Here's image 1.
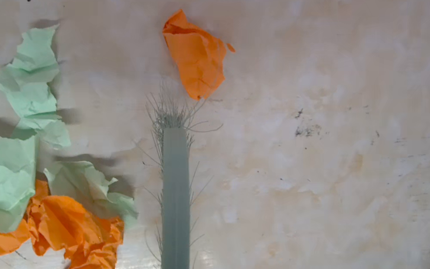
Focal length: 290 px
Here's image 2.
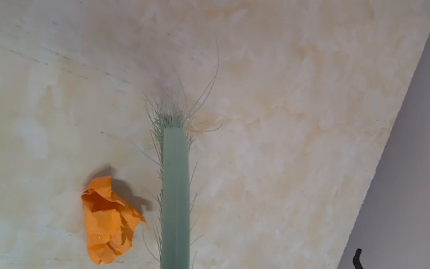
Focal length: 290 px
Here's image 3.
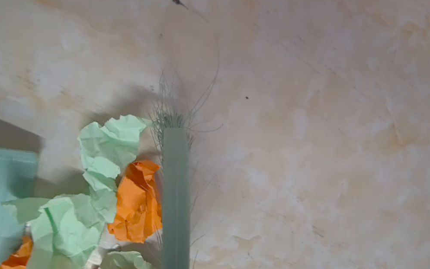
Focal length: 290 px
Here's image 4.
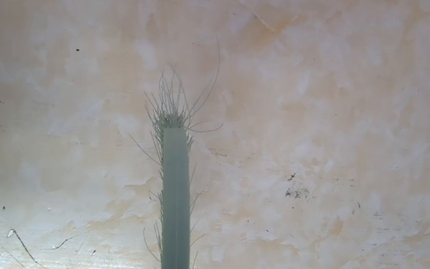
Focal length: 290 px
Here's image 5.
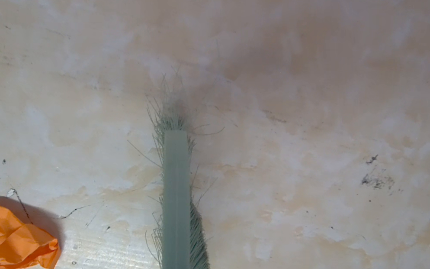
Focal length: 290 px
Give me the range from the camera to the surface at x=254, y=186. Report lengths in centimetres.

22.0 centimetres.

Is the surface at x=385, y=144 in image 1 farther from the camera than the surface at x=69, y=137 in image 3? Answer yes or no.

Yes.

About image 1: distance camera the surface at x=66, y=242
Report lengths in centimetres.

17.7 centimetres.

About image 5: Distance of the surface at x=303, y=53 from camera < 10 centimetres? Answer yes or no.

No.

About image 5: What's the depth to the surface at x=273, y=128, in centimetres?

22.0 centimetres.

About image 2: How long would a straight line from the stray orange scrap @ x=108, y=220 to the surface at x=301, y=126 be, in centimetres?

21.6 centimetres.

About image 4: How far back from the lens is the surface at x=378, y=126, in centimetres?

33.4 centimetres.

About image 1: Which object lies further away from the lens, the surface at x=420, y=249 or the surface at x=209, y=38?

The surface at x=420, y=249.

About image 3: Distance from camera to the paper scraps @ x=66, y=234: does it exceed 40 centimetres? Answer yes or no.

No.

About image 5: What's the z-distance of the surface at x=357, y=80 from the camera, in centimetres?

23.0 centimetres.

